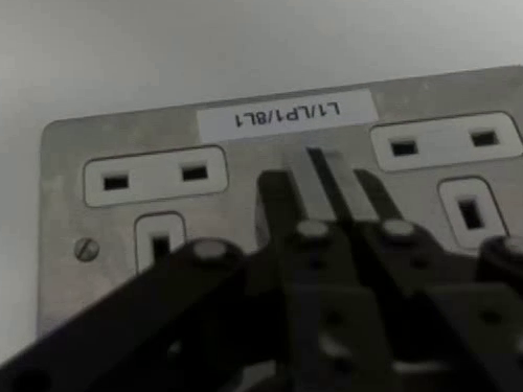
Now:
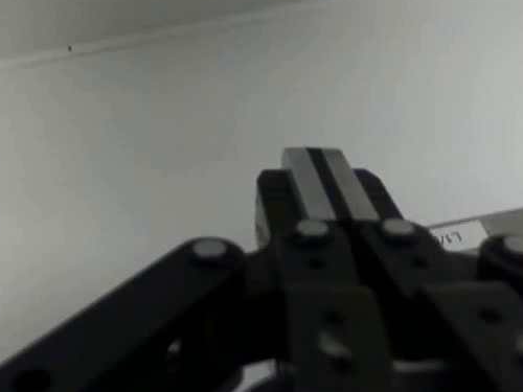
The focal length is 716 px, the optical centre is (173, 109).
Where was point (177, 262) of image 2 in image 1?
on the gripper
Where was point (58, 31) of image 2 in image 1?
out of view
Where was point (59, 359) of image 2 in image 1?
on the gripper
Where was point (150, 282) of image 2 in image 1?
on the gripper
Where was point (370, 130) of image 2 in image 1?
out of view
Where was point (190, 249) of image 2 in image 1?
on the gripper
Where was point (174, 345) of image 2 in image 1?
on the gripper
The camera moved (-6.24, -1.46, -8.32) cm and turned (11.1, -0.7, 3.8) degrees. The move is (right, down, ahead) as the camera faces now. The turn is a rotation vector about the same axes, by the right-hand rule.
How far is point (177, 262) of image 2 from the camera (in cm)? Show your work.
Same point in image 1: it moves with the camera, so can't triangulate
Depth by eye ≈ 11.7 cm
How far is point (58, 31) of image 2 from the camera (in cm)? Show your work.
Same point in image 1: out of view, so can't triangulate
Depth by eye ≈ 40.4 cm
